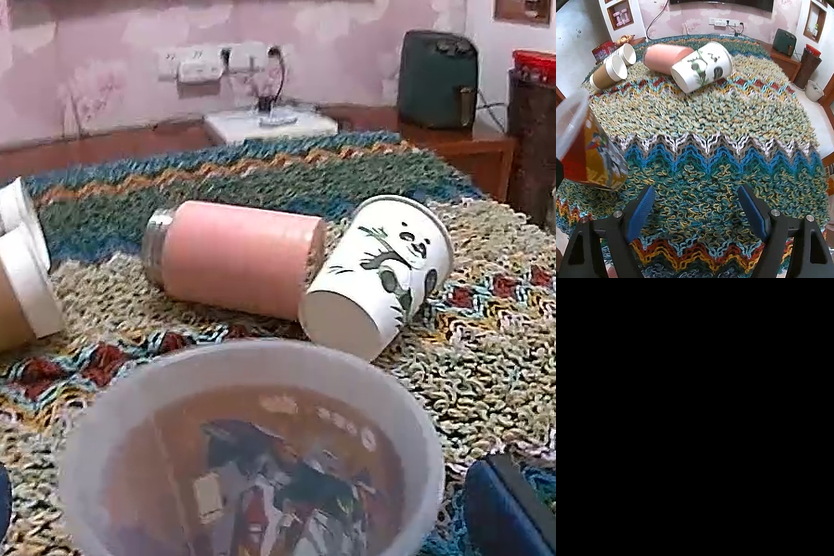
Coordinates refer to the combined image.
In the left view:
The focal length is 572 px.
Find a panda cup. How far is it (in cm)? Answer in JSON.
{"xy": [378, 275], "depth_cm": 29.5}
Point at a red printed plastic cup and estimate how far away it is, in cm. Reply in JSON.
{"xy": [253, 516], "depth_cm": 18.9}
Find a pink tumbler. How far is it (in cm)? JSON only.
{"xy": [239, 256], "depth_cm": 32.7}
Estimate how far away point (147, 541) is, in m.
0.163
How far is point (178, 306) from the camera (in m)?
0.370
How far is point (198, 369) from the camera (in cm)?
16.5
